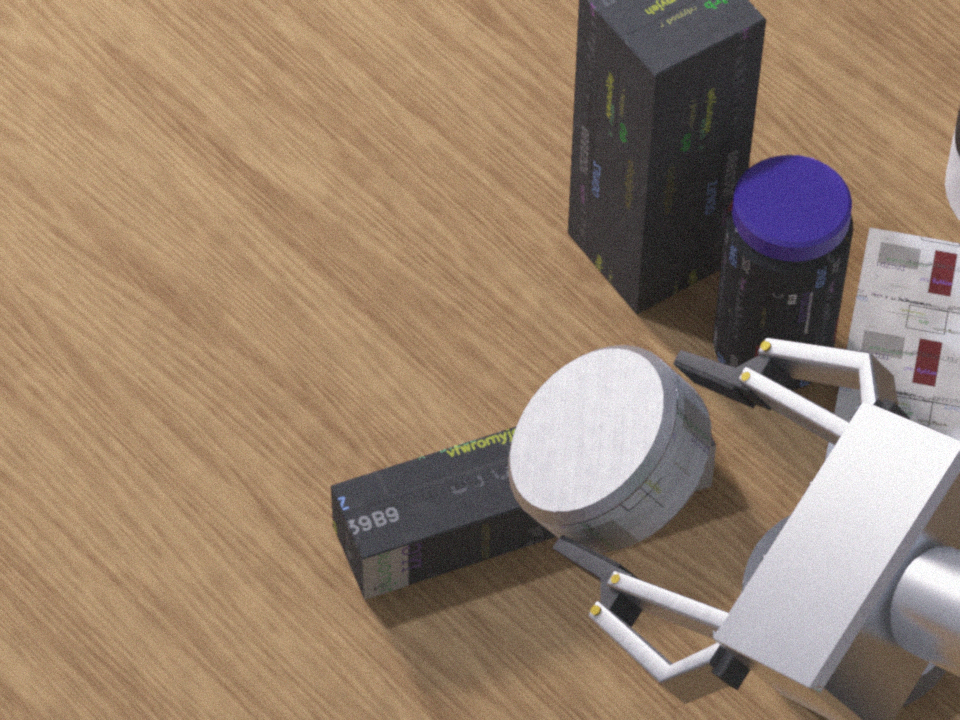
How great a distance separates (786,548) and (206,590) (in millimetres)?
440

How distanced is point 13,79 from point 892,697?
0.751 meters

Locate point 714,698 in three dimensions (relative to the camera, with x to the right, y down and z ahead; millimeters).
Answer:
(113, 163, 1583)

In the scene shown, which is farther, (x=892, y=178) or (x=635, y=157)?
(x=892, y=178)

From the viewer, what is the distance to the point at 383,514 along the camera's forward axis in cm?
159.6

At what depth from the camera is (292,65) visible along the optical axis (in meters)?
1.810

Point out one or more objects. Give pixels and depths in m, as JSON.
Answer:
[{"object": "box", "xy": [660, 137], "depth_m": 1.599}]

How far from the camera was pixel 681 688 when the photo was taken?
4.219 ft

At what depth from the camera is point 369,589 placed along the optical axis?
1.606m

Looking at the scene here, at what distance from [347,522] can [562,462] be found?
0.251 metres

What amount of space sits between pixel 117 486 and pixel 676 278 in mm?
310

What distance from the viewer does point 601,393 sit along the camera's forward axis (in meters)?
1.373

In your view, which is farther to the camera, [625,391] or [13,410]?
[13,410]

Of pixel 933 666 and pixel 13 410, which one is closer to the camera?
pixel 933 666

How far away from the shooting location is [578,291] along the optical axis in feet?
5.652

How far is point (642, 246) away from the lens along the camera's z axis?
5.463ft

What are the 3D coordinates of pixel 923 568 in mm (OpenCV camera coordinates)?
(165, 77, 1218)

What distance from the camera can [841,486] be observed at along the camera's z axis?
1.256m
